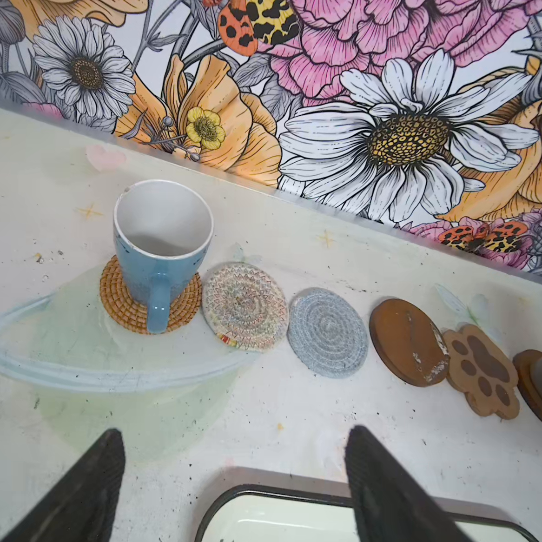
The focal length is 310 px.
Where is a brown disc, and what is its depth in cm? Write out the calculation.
Pixel: (524, 377)
Endpoints: (528, 349), (536, 415)
Size in the image = √((536 − 528)² + (415 − 349)²) = 66 px
True size ≈ 8.8 cm
Distance = focal length × true size ÷ size in the image = 310 × 8.8 ÷ 66 = 41.3 cm
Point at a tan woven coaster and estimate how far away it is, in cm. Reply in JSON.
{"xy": [116, 299], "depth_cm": 32.2}
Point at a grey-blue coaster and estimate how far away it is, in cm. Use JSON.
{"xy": [328, 331], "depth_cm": 38.0}
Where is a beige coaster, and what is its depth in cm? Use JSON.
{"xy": [244, 312], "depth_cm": 35.8}
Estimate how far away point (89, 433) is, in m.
0.259
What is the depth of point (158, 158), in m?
0.477
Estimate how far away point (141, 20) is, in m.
0.371
